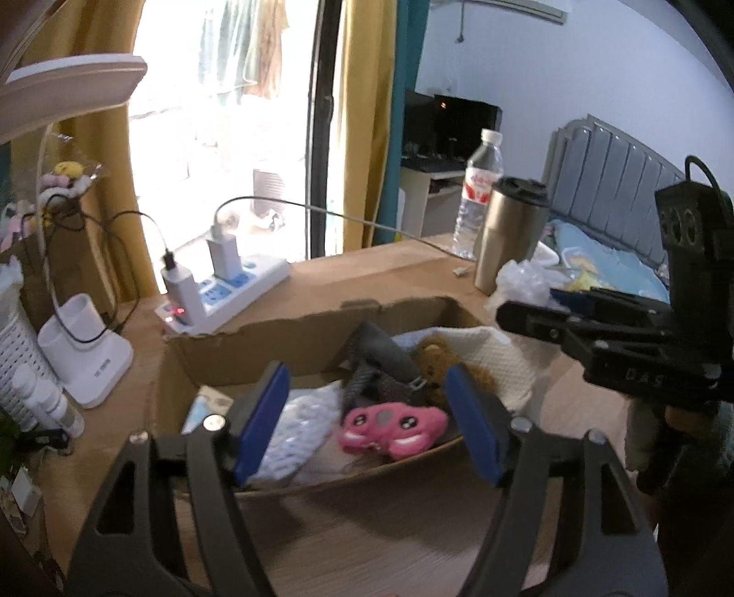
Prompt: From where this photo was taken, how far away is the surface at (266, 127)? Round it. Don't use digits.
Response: fifty-two inches

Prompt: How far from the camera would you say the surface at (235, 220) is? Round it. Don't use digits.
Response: seventy-eight inches

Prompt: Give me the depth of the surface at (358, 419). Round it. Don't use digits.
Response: seven inches

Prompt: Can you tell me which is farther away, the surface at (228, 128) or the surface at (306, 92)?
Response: the surface at (228, 128)

